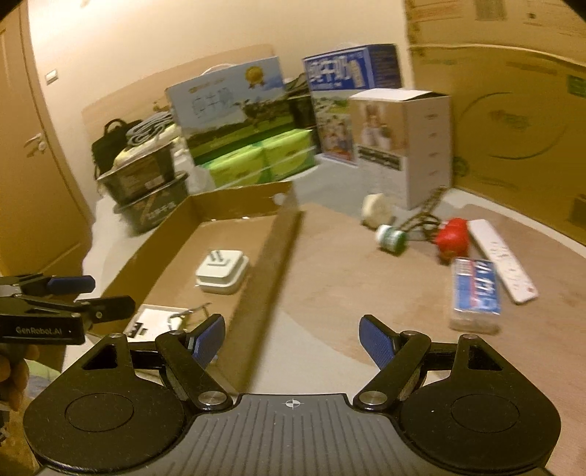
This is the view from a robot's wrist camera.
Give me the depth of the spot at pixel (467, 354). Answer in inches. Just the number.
2.7

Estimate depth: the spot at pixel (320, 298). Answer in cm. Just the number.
31.5

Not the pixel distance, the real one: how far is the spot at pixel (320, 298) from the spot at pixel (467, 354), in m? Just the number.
0.249

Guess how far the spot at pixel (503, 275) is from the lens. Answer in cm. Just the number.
25.2

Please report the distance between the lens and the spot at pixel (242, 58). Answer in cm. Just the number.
147.1

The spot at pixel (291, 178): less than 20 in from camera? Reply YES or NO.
NO.

